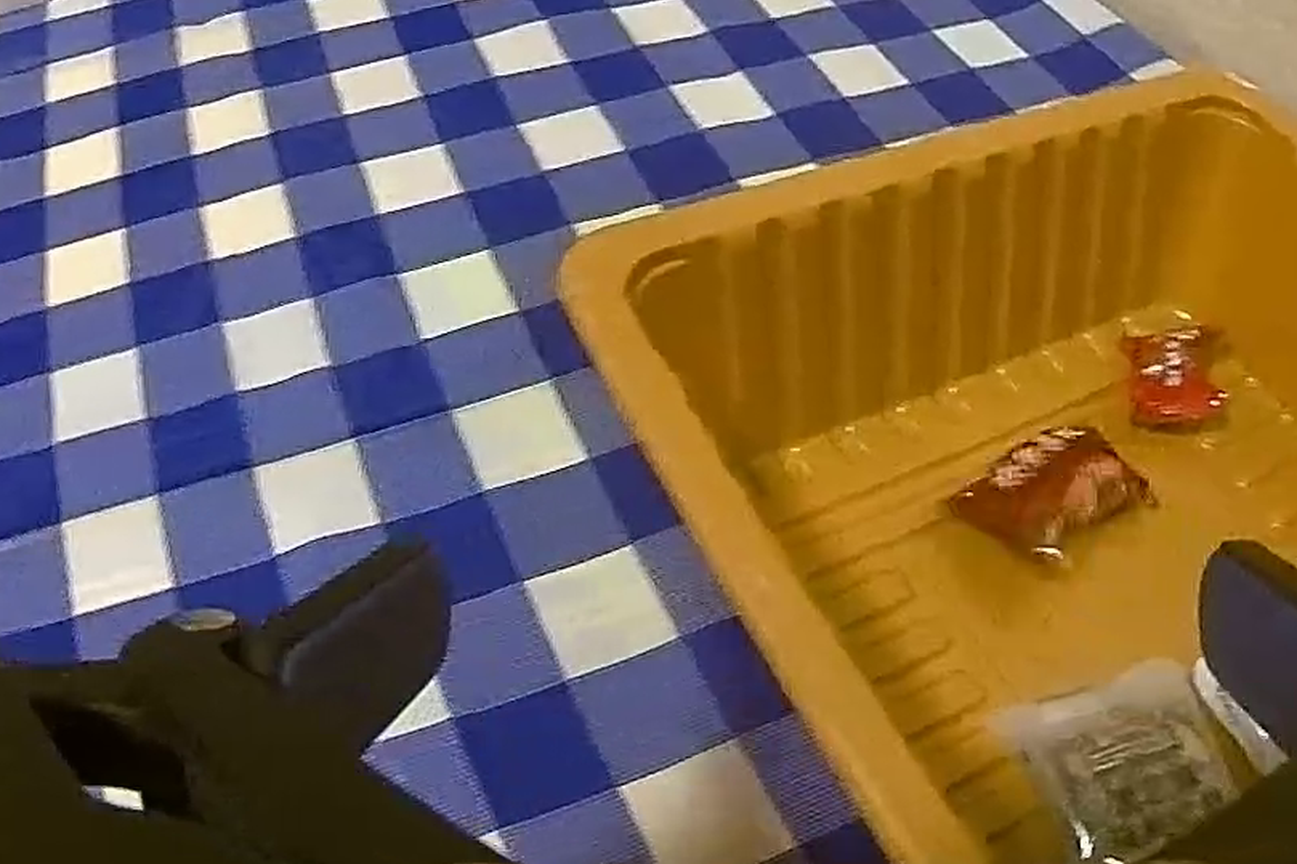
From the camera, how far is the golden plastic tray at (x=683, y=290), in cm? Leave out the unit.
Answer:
26.8
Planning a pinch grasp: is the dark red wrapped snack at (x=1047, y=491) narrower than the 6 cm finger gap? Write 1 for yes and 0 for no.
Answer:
1
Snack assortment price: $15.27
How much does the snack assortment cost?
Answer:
$15.27
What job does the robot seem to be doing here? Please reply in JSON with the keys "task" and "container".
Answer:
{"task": "moving small wrapped packets into or out of a container", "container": "yellow-orange plastic bin"}
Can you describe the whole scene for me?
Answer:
A yellow-orange plastic bin with ribbed sides sits on a blue and white checked tablecloth. Inside it are two small items in shiny red wrappers and a clear packet with something greyish-green in it. Dark gripper jaws reach in from the bottom corners of the view.
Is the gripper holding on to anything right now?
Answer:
Nothing is clasped between its open jaws.
